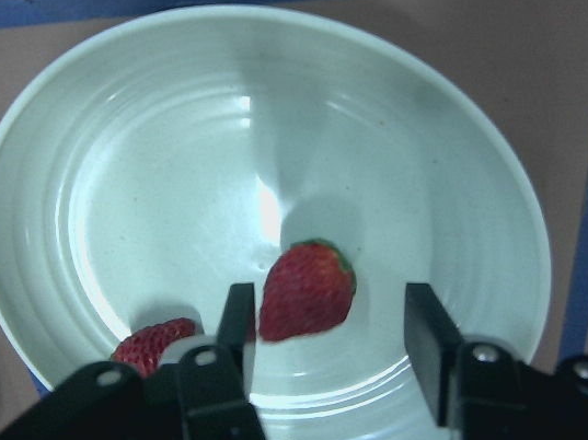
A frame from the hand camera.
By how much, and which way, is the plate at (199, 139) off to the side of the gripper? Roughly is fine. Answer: 5 cm to the left
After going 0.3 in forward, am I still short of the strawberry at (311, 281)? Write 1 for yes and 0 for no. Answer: 1
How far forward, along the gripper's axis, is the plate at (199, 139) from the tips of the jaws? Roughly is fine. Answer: 3 cm
